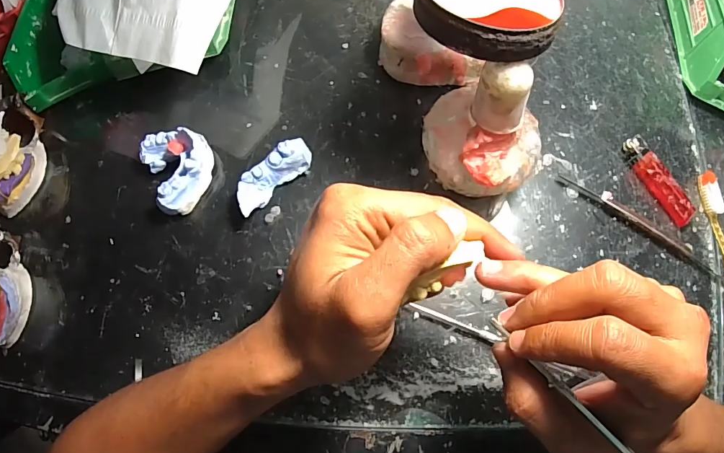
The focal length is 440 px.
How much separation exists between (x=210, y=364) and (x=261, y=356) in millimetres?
30

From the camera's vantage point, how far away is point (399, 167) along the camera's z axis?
0.314 metres

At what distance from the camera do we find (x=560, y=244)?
295 mm

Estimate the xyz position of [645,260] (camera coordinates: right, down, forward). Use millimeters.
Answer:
(216, 19, 289)

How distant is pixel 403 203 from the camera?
0.626 ft

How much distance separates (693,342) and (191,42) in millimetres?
327

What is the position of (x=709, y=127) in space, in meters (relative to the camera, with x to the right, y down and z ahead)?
(0.324, -0.112, 0.320)

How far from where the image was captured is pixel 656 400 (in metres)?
0.136

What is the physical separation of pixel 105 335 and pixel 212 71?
23.0cm

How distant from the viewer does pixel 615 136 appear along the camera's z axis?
31.8 cm

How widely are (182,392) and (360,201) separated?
132 mm

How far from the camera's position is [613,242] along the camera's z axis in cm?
29.4

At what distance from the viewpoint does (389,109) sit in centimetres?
32.7

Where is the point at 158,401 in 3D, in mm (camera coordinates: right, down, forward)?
(-111, 87, 204)

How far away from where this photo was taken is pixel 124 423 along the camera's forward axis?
0.203 metres

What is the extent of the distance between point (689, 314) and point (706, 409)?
0.110m

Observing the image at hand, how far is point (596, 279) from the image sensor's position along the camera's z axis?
0.154 m
